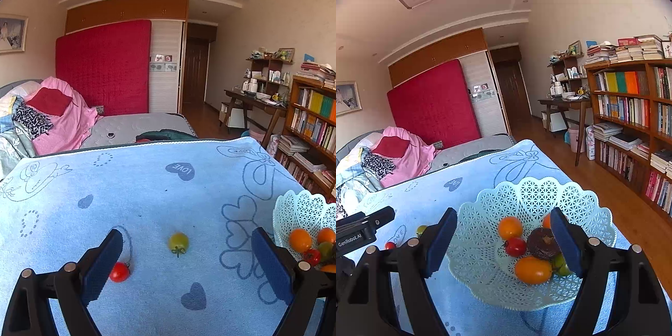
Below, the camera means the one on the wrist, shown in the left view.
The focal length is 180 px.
Query: gripper aperture needed for the yellow-green tomato seen at 178,242? Round it.
Result: About 3 cm
Query: From the camera, how far is the blue patterned cloth seen at 143,193? Round it.
Result: About 32 cm
Query: Do you think the small red tomato seen at 119,272 or the desk seen at 257,103 is closer to the camera?
Result: The small red tomato
Query: Depth to the yellow-green tomato seen at 178,242, please. Round it.
Result: About 22 cm
